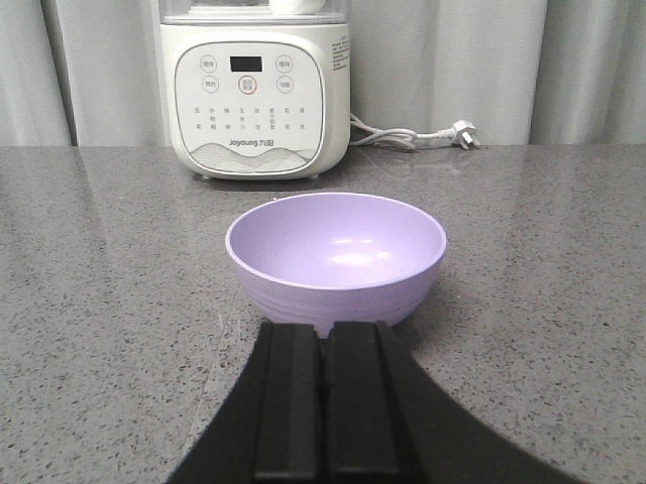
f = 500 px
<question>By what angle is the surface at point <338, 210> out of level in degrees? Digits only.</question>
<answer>55</answer>
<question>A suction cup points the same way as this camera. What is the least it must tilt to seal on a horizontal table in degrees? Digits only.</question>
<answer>64</answer>
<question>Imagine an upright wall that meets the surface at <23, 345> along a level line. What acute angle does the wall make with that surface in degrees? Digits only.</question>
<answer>90</answer>
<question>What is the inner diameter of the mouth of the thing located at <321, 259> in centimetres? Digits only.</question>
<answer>12.5</answer>
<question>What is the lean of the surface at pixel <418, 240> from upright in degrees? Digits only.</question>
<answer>23</answer>
